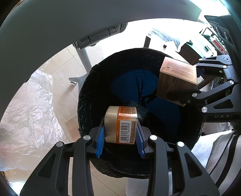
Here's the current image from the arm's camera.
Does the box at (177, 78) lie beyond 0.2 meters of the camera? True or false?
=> false
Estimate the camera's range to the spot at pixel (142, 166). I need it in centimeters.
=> 11.4 centimeters
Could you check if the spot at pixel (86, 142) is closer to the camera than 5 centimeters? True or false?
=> false
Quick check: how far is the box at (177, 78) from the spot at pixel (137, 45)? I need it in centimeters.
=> 120.2 centimeters
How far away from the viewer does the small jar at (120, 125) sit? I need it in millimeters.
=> 96 millimeters
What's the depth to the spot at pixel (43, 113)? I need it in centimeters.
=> 27.3 centimeters
